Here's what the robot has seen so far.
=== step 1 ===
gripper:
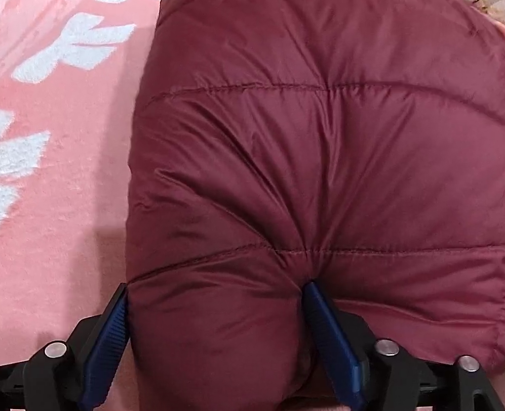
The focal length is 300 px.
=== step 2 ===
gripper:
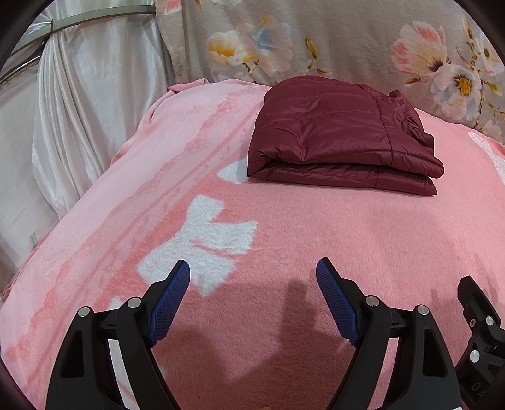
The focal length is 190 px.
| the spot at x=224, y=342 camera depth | 0.110 m |
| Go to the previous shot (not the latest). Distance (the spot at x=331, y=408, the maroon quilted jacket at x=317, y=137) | 0.114 m |
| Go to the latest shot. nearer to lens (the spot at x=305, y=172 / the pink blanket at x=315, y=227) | The pink blanket at x=315, y=227 |
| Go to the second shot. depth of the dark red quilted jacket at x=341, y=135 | 0.186 m |
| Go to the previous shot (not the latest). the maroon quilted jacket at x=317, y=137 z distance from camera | 0.099 m |
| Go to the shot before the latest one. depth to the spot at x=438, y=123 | 0.091 m |
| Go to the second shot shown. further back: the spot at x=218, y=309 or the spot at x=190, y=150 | The spot at x=190, y=150 |
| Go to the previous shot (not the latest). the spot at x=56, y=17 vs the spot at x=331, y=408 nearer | The spot at x=331, y=408 |
